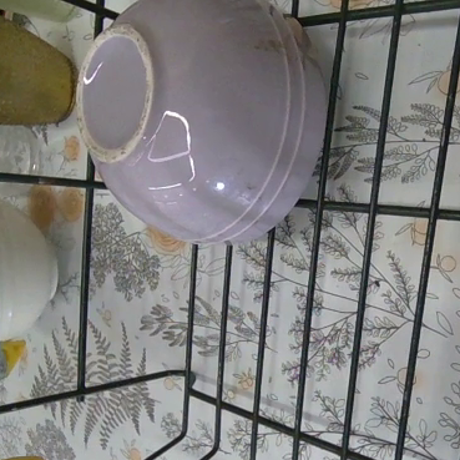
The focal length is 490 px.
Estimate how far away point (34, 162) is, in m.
0.39
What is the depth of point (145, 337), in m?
0.32
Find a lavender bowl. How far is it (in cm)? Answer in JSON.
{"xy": [201, 104], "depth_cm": 17.2}
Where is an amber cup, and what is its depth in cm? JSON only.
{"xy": [29, 76], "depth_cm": 31.1}
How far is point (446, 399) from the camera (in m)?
0.21
